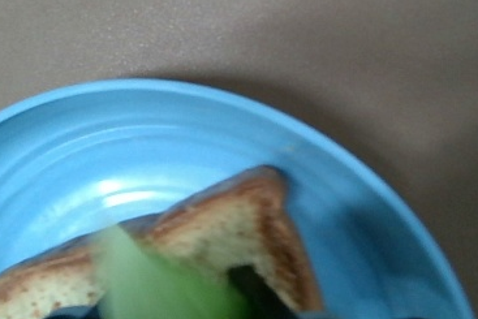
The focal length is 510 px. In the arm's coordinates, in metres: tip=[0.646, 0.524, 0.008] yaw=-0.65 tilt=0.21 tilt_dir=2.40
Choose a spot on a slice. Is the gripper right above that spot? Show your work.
Slice: at (233, 224)
Going straight down, the gripper lands at: (201, 287)
Gap right in the image ≈ 0.014 m
Gap up in the image ≈ 0.027 m
Image right, in the arm's axes = (cos(yaw), sin(yaw)) = (cos(-0.65), sin(-0.65)) = (0.796, -0.605)
Image up, in the arm's axes = (-sin(yaw), cos(yaw)) = (0.605, 0.796)
Move = gap right × image right + gap up × image up = 0.014 × (0.796, -0.605) + 0.027 × (0.605, 0.796) = (0.027, 0.013) m
Goal = tip + move = (0.646, 0.524) + (0.027, 0.013) = (0.673, 0.537) m
Length of the move = √(0.027² + 0.013²) = 0.030 m
Lined up (within 0.02 m)? 0.030 ≥ 0.02, so no
